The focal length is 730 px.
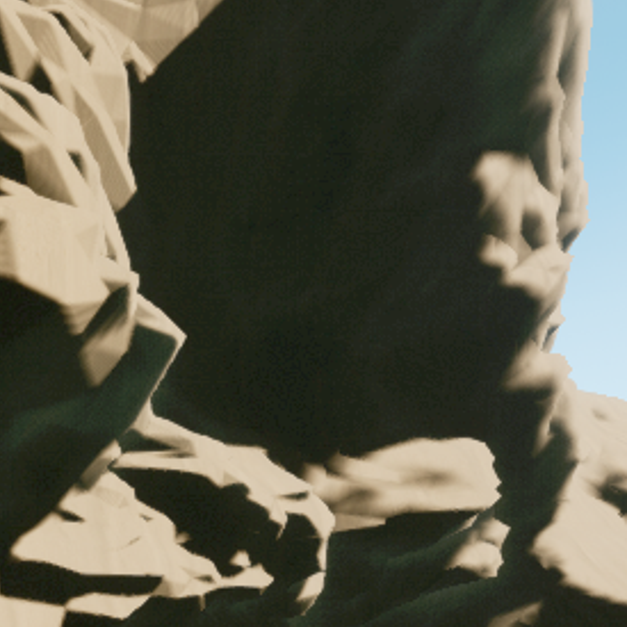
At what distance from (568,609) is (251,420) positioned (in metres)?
14.3

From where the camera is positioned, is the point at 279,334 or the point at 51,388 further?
the point at 279,334

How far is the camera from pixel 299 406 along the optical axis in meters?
24.8

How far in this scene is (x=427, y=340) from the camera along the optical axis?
93.2ft

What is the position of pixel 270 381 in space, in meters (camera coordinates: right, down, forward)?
(-1.67, 2.36, 25.13)

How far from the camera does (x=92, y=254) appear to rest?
1002cm

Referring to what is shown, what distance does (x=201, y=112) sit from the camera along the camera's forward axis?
2115cm

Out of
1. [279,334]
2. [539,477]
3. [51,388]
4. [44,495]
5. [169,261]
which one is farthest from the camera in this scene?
[539,477]

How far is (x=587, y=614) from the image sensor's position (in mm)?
29148

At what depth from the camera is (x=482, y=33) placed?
26.3 m

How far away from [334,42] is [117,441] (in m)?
14.8

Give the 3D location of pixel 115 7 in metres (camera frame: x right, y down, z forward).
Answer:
(-5.00, -7.60, 17.68)

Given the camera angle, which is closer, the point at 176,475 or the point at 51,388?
the point at 51,388

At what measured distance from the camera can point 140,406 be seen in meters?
15.0

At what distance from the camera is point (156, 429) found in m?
16.7

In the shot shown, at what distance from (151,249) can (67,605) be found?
10.9 meters

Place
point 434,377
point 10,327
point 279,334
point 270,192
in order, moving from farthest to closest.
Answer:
point 434,377 → point 279,334 → point 270,192 → point 10,327

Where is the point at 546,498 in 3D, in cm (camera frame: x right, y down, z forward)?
(893, 755, 3236)

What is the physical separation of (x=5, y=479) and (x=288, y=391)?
14068 millimetres

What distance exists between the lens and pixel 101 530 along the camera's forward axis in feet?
45.1

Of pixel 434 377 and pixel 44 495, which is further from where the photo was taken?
pixel 434 377

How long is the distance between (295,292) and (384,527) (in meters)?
8.13

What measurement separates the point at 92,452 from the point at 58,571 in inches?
92.2
